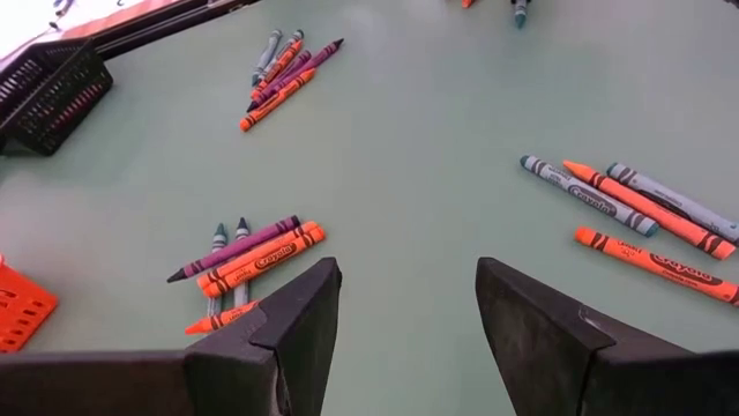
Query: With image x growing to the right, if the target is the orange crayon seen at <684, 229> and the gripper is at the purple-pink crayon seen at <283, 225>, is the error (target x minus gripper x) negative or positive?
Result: Positive
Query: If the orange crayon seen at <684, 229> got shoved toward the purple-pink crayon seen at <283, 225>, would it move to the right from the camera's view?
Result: No
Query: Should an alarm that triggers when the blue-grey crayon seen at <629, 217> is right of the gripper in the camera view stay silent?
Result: No
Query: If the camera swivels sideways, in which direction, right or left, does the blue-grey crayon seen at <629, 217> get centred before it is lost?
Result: Right
